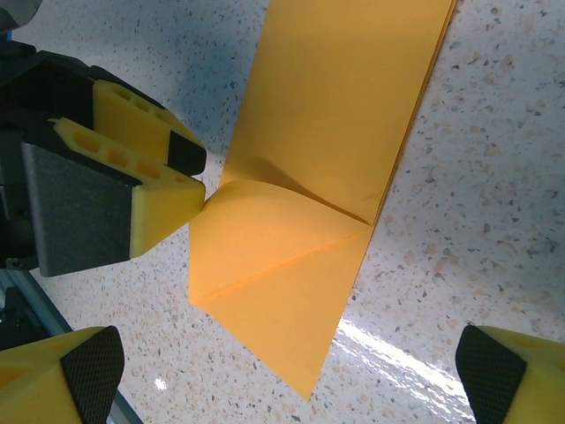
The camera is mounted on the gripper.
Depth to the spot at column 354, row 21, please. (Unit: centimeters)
15
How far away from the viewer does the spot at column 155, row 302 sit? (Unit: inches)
10
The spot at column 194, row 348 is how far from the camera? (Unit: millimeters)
224
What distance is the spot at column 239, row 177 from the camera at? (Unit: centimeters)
20
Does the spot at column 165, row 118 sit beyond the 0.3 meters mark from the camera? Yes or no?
no
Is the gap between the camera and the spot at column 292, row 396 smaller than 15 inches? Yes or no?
yes
